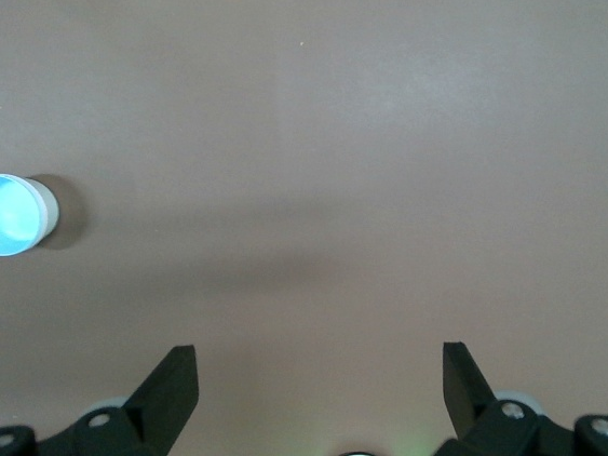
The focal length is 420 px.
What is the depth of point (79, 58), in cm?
63.3
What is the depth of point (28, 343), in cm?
70.5
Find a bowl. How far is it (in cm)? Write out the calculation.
Pixel: (23, 216)
Edge pixels: (29, 178), (29, 249)
Span in the image = 249 - 178 = 71 px
True span: about 10.4 cm
Distance from the camera = focal length * true span / span in the image = 420 * 10.4 / 71 = 61.5 cm
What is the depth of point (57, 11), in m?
0.624
